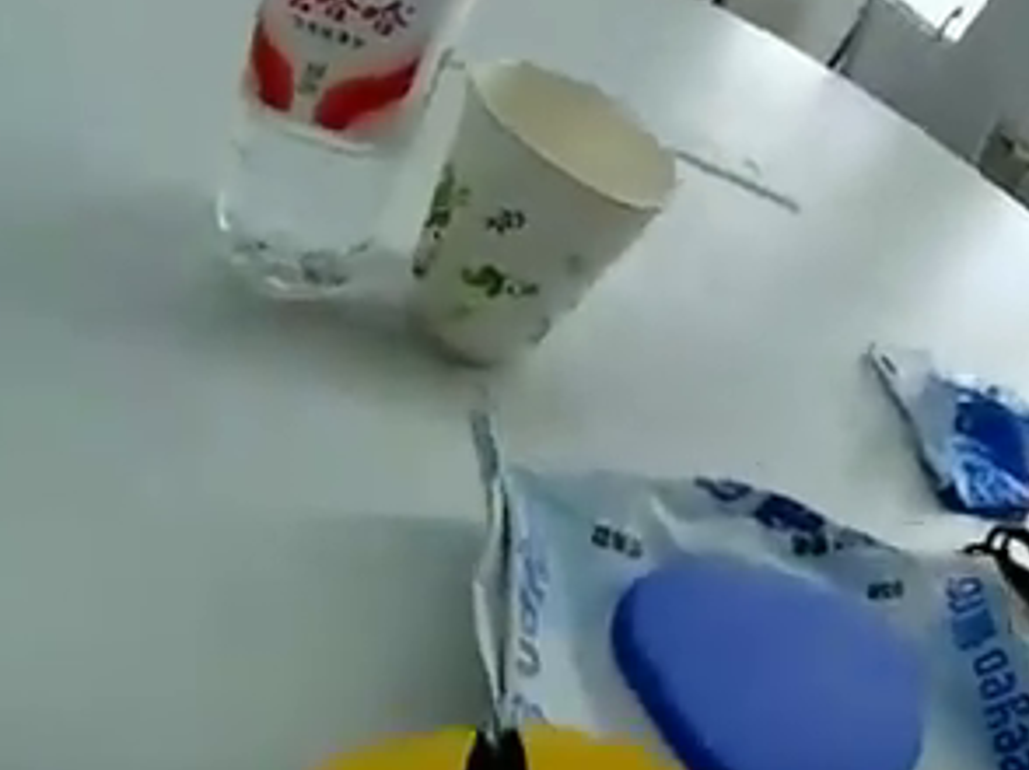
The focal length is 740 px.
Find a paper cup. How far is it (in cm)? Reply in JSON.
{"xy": [551, 183], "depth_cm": 18.5}
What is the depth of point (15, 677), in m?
0.127
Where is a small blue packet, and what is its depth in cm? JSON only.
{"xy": [985, 442], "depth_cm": 35.6}
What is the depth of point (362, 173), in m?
0.197
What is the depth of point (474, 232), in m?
0.207
